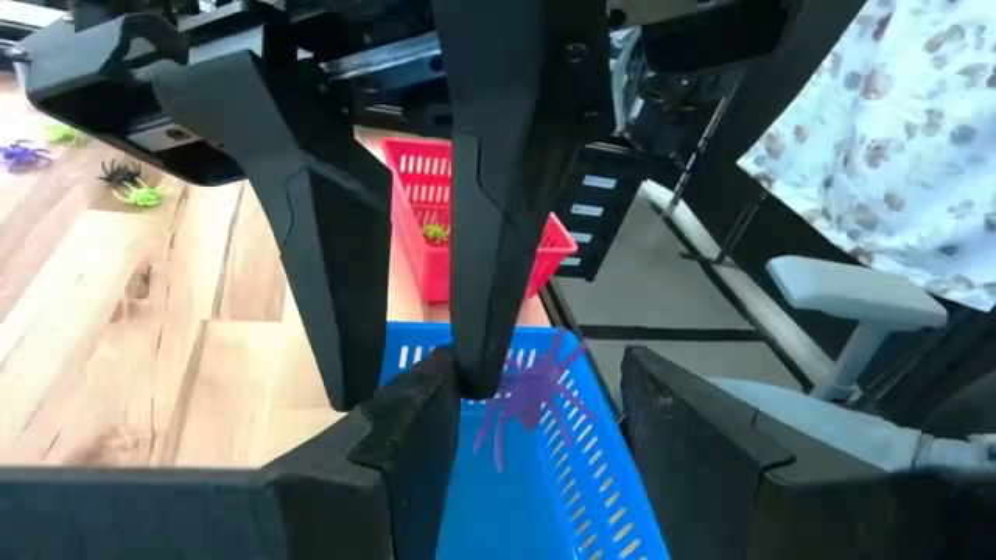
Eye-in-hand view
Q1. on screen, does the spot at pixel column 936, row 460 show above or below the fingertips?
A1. Below.

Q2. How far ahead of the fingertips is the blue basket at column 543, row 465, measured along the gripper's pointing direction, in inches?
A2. Roughly 5.0 in.

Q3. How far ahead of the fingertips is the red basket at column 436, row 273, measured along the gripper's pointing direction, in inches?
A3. Roughly 8.6 in.

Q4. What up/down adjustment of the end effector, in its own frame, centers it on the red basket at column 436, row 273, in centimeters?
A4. Down: 5.1 cm.

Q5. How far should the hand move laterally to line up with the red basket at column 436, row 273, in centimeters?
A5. Left: 5.4 cm.

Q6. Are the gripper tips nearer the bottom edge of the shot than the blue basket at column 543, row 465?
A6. No.

